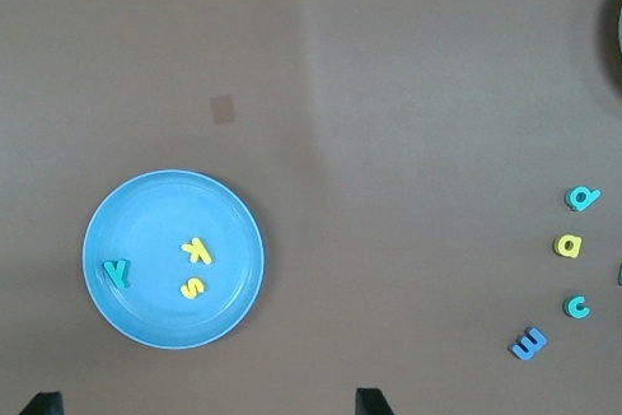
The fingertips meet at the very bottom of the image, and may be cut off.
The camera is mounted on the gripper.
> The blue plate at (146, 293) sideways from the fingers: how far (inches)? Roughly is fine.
Close to 4 inches left.
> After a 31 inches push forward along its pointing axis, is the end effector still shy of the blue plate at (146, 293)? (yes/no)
No
